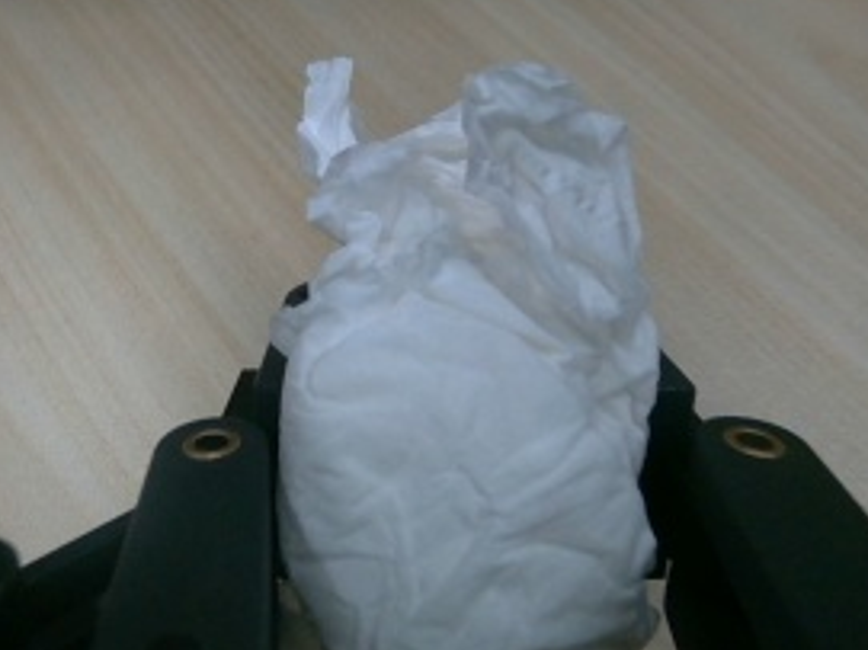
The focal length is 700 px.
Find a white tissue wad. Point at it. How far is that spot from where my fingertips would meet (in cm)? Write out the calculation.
Where the fingertips would meet: at (438, 325), depth ~ 11.2 cm
White tissue wad: at (466, 341), depth ~ 7.5 cm
Forward = object depth - fingertip depth = 7.5 - 11.2 = -3.7 cm
Right of the fingertips ~ 0.0 cm
Down from the fingertips ~ 0.0 cm
Total distance = sqrt(forward**2 + right**2 + down**2) = sqrt((-3.7)**2 + 0.0**2 + 0.0**2) = 3.7 cm
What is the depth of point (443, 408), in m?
0.072
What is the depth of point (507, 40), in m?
0.153
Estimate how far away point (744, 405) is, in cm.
11.7
